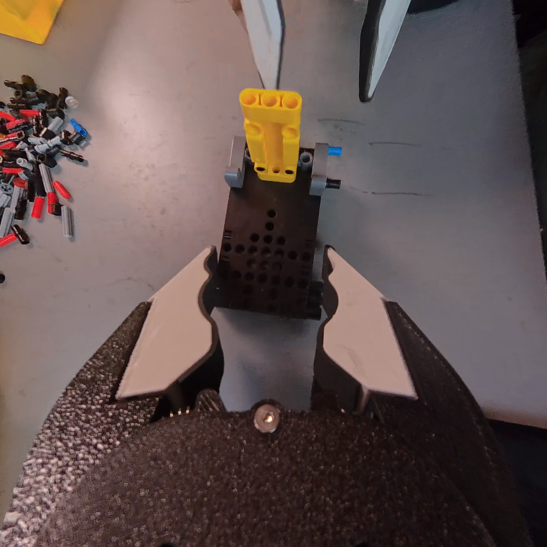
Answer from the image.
- What's nearer the camera in this picture, the surface at [463, 337] or the surface at [344, 88]?
- the surface at [463, 337]
- Answer this for the image: the surface at [533, 231] closer to the camera than the surface at [127, 16]? True or false?
- true
- Estimate how far from the lens the surface at [222, 298] is. No need to be exact.
- 14 centimeters
- Which sits further from the lens, the surface at [35, 174] or the surface at [482, 382]?
- the surface at [35, 174]
- Q: distance between the surface at [222, 298] and the surface at [344, 88]? No need to be exact.
- 18 centimeters
